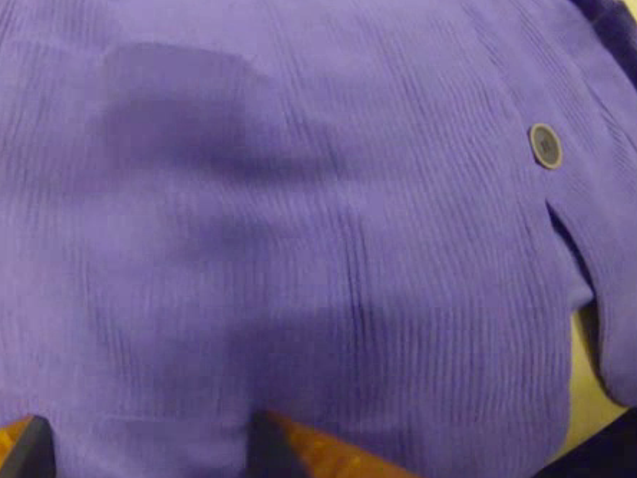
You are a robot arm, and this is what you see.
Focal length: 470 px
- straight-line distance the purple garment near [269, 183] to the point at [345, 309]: 5.2 cm.
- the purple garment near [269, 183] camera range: 14.7 cm.
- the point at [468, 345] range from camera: 15.2 cm.
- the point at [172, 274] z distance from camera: 13.0 cm.
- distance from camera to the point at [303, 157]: 15.1 cm.
